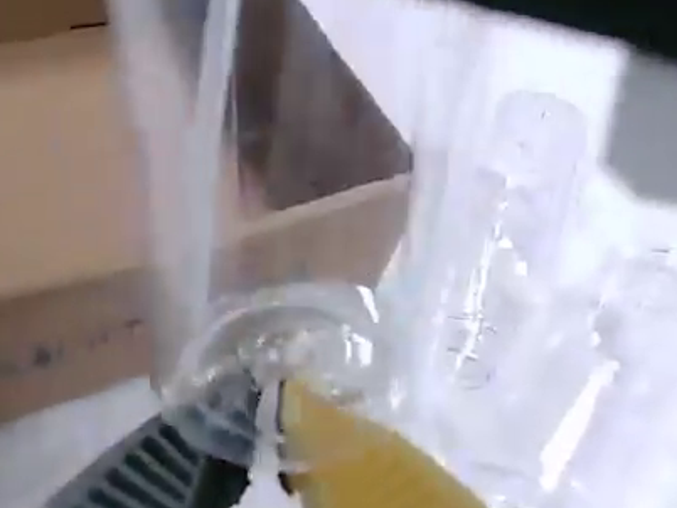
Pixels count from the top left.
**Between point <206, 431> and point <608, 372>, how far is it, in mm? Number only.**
181

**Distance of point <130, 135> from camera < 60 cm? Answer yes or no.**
yes

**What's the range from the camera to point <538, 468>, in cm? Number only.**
22.7

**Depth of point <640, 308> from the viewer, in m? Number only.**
0.277

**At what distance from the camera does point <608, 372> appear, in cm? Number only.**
25.6

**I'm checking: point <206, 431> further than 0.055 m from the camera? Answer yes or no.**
yes

